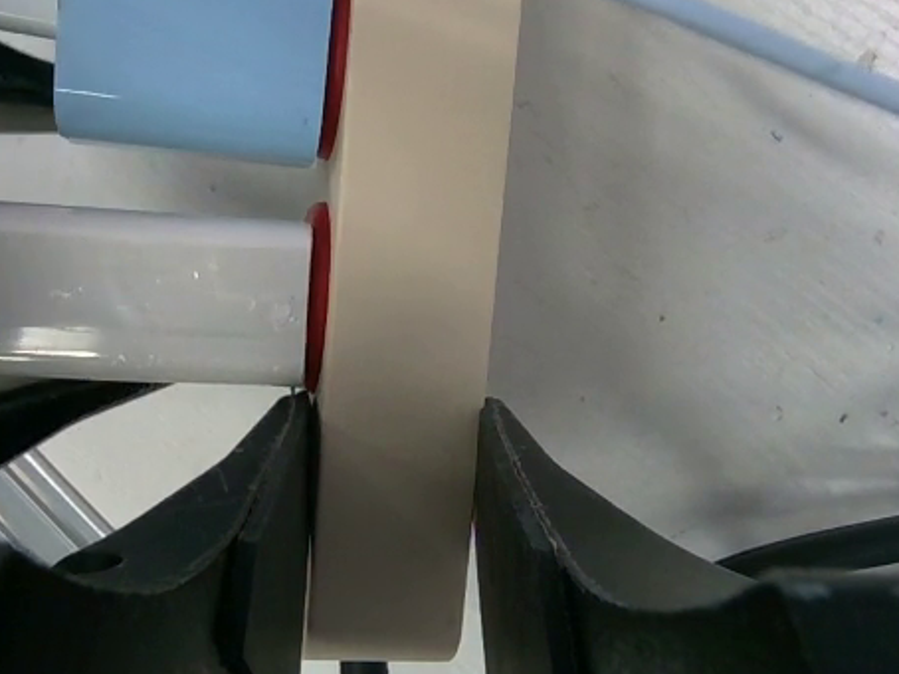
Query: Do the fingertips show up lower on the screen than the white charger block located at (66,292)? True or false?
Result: True.
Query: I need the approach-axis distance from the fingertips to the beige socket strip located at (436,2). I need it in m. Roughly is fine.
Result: Approx. 0.04 metres.
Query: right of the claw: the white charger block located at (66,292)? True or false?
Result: false
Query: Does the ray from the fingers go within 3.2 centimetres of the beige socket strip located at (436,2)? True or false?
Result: false
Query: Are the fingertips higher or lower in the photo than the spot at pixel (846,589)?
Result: Higher.
